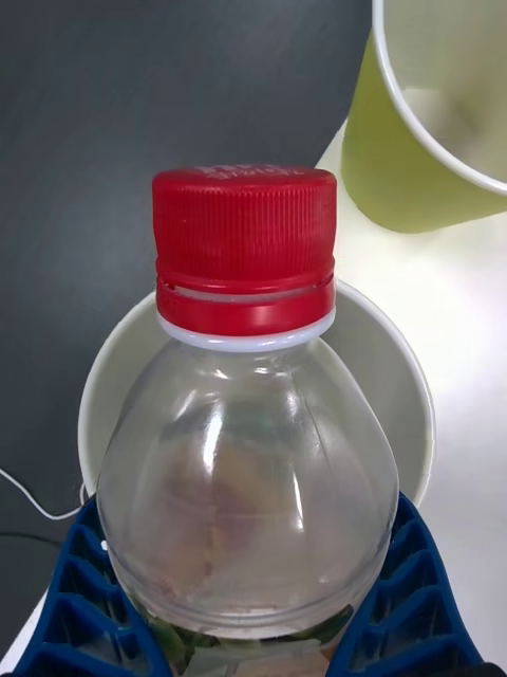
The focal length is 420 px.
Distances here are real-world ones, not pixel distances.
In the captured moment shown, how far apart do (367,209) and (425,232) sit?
0.077 m

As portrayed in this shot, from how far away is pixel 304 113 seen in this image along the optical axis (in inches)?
38.47

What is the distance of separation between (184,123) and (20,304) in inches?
25.84

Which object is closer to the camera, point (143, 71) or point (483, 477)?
point (483, 477)

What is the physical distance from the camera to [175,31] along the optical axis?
1017 mm

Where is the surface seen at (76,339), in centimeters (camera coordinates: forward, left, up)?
(113.5, 48.1, 0.5)

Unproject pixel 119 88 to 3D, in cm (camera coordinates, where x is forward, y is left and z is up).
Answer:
(104.7, 33.6, 64.2)

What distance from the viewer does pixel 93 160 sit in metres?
1.074

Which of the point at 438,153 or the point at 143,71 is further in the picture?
the point at 143,71

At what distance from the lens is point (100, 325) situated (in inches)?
44.04

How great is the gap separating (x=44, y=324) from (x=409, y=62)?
1.061 m

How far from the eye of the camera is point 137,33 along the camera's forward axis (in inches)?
40.51

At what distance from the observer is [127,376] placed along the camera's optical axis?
0.913ft

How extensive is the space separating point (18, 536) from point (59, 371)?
55.2cm

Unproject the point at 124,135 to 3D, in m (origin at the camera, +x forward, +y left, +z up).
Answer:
(1.056, 0.327, 0.524)

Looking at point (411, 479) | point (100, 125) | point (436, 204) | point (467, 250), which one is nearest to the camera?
point (411, 479)

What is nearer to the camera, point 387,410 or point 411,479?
point 411,479

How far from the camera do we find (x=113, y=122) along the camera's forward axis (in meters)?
1.057

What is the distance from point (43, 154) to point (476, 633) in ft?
4.336

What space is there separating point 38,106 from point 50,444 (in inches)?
36.43

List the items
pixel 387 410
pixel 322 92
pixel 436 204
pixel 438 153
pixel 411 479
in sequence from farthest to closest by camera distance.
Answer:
1. pixel 322 92
2. pixel 436 204
3. pixel 387 410
4. pixel 411 479
5. pixel 438 153

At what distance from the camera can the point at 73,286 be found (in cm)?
111.4

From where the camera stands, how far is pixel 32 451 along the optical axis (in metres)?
1.199
